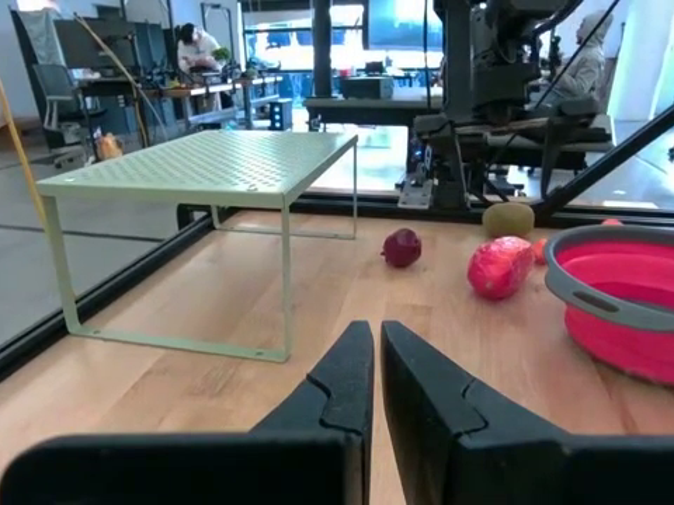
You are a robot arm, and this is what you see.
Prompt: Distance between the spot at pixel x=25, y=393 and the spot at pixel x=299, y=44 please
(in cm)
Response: about 415.3 cm

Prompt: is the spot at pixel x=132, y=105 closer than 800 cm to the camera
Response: yep

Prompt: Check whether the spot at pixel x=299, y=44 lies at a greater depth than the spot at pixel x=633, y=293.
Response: yep

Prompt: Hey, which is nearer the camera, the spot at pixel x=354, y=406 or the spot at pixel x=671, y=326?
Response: the spot at pixel x=354, y=406

